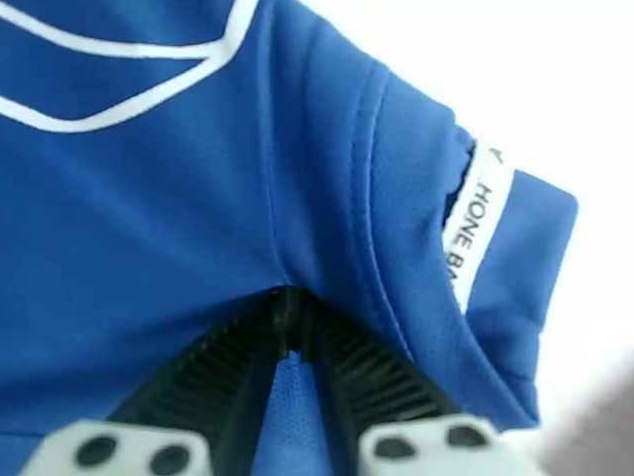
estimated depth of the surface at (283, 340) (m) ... 0.122
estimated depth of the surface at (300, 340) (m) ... 0.124
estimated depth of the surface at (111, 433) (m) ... 0.074
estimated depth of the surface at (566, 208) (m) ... 0.115
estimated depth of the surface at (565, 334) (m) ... 0.131
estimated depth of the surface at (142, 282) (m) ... 0.121
